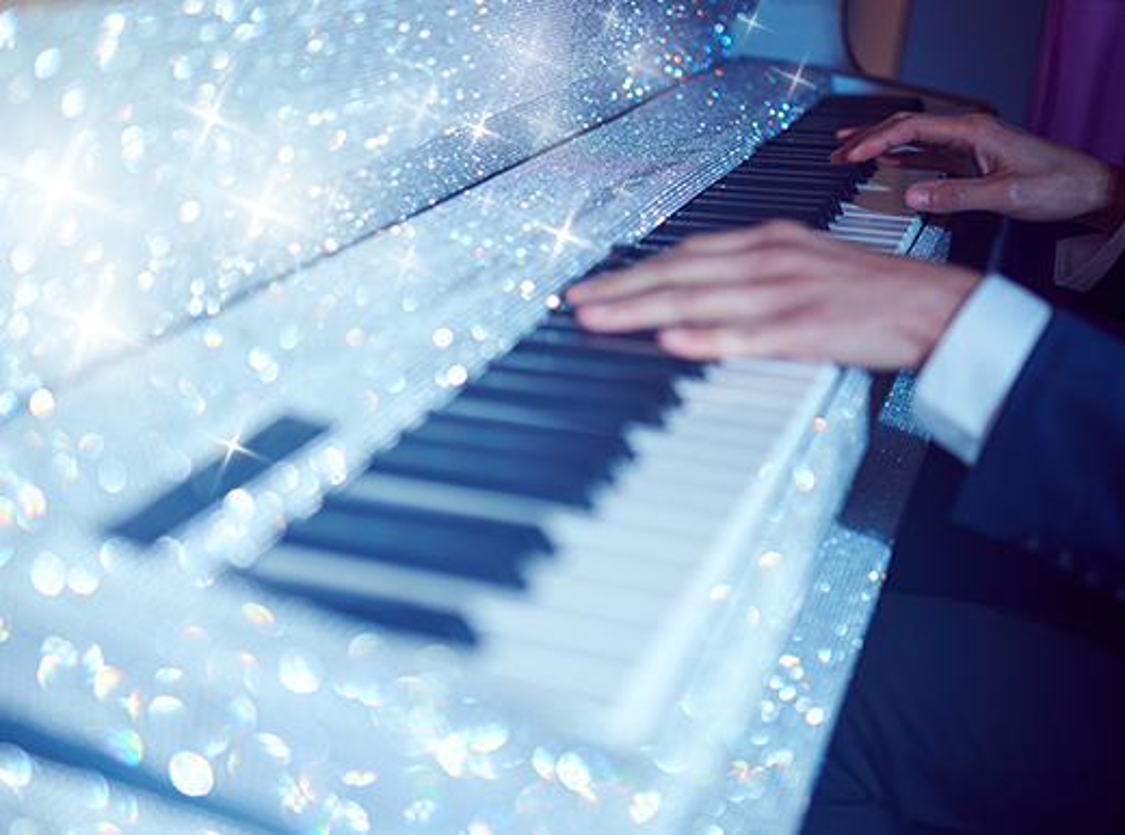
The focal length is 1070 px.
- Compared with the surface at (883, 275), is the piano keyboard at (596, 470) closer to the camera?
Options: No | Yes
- Yes
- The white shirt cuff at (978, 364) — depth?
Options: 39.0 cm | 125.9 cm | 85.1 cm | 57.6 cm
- 57.6 cm
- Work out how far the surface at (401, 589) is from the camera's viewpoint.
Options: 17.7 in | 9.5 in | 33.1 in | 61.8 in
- 17.7 in
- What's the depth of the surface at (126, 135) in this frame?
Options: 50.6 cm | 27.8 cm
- 50.6 cm
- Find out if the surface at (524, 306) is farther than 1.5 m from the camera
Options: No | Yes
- No
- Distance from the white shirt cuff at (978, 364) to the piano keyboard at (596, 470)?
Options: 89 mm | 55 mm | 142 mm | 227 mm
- 227 mm
